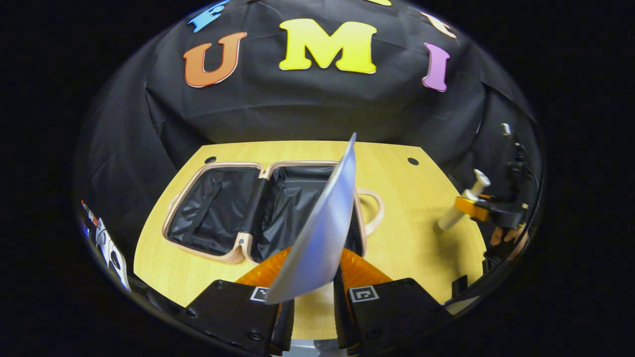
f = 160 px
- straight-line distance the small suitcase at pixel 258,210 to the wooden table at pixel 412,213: 40 centimeters.
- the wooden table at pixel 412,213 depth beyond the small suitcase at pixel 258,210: 5 centimeters.
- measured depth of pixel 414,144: 63 centimeters.
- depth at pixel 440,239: 30 centimeters.
